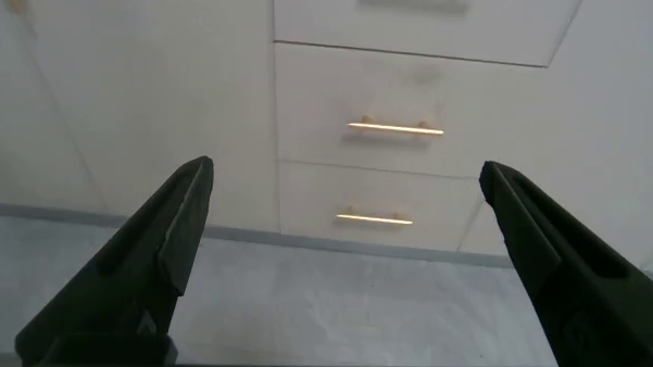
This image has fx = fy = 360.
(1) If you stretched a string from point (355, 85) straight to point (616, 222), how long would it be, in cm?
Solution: about 62 cm
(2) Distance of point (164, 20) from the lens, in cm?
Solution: about 50 cm
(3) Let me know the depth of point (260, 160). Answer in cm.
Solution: about 67 cm
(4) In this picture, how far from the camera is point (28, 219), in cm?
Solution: about 88 cm
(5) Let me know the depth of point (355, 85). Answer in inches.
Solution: about 22 in
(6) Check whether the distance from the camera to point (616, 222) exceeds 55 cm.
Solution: yes
